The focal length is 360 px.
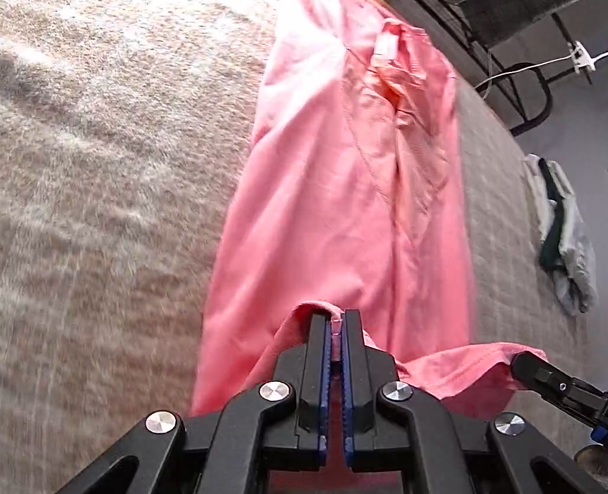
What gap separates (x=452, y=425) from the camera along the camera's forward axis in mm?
67

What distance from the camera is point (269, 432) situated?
0.238 ft

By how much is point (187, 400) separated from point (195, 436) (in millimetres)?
74

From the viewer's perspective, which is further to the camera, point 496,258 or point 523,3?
point 523,3

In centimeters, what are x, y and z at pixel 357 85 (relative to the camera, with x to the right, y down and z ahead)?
(3.9, -12.2, 25.5)

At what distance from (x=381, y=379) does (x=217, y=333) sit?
84 mm

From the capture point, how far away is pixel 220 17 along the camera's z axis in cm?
20.7

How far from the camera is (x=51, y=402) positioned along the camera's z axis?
10.4cm

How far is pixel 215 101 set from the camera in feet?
0.618

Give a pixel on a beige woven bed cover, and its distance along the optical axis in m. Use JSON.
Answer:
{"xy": [36, 137], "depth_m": 0.123}

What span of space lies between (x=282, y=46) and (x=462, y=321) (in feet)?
0.793

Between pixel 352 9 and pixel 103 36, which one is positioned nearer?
pixel 103 36

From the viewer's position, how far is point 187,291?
0.504ft

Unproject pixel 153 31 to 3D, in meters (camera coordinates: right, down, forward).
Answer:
(-0.091, -0.124, 0.174)

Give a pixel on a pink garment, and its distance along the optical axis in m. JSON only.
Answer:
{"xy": [331, 185], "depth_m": 0.211}

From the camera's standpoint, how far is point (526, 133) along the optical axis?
1431mm

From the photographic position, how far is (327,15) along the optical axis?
26.8 centimetres
